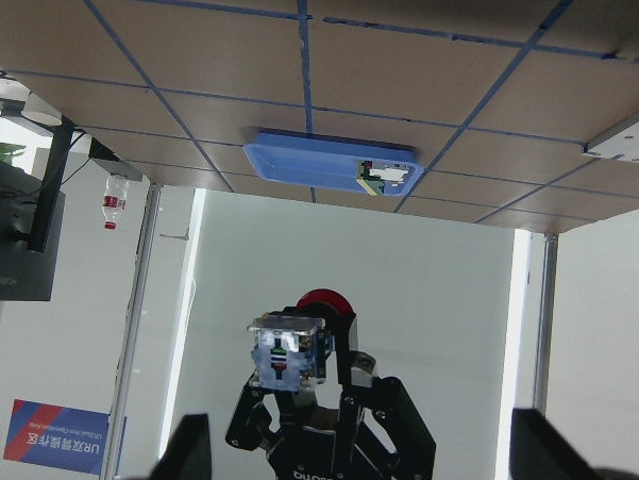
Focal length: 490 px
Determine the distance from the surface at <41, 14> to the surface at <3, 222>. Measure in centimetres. 71.8 cm
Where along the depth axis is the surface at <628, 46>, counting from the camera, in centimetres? 49.7 cm
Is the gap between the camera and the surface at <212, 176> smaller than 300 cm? yes
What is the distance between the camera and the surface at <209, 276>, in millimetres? 2550 mm
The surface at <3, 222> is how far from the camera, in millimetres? 1134 mm
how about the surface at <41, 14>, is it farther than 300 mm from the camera yes
